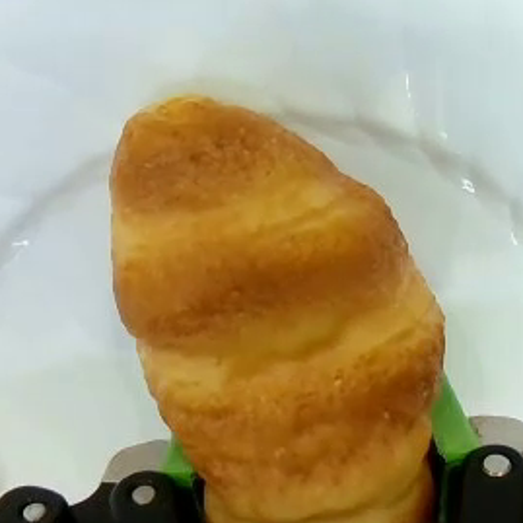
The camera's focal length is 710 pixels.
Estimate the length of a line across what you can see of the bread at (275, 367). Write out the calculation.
Physical size: about 5.0 cm
Edge pixels: (160, 411), (440, 305)
Apparent size = sqrt((440 - 160)^2 + (411 - 305)^2) = 299 px
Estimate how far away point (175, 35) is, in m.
0.118
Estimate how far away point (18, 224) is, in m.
0.132
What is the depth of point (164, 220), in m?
0.107
